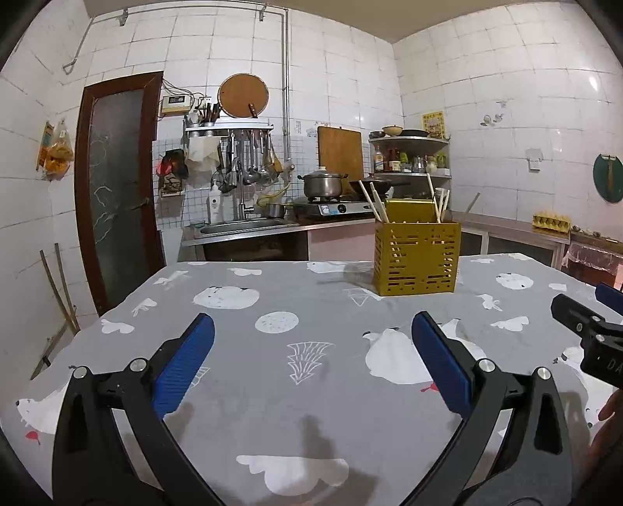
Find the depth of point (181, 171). 1.255 metres.
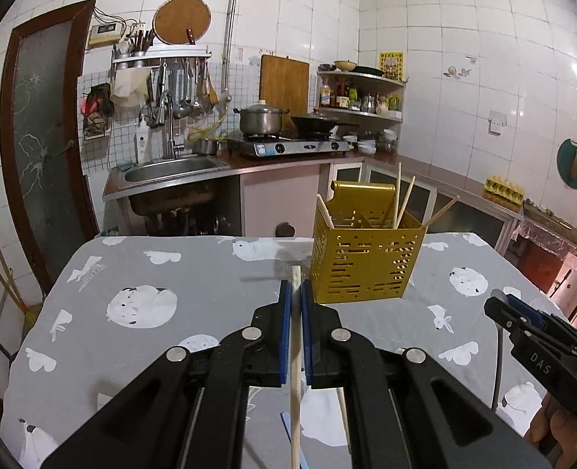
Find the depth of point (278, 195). 1.303 metres.
